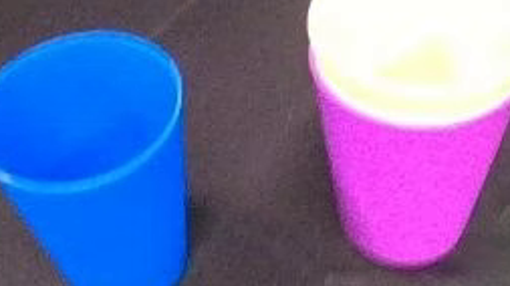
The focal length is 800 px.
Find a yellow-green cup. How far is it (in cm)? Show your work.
Location: (422, 31)
Endpoints: (309, 58), (502, 140)
Span in the image = √((502 − 309)² + (140 − 58)²) = 210 px
True span ≈ 6.0 cm
Depth = focal length × true span ÷ span in the image = 800 × 6.0 ÷ 210 = 22.9 cm
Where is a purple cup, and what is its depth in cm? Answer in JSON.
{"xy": [414, 190], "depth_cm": 23.7}
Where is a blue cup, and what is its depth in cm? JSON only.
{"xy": [89, 158], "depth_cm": 28.6}
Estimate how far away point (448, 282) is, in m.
0.27
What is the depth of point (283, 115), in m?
0.34
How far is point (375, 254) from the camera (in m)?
0.28
